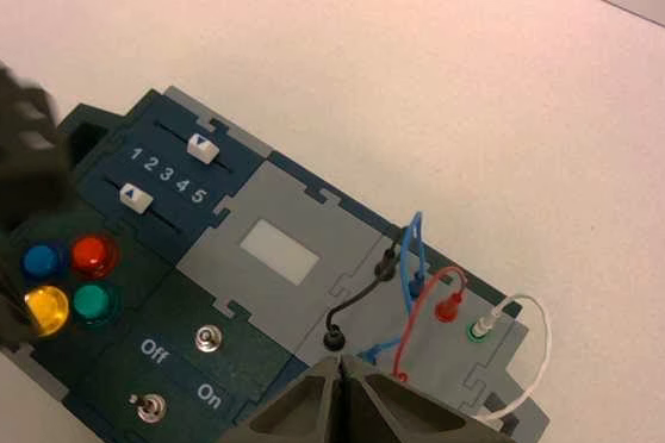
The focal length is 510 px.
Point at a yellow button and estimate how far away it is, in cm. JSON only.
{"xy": [45, 307], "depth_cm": 32.1}
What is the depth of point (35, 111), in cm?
18.5
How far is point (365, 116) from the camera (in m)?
0.47
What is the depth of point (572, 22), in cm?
49.2
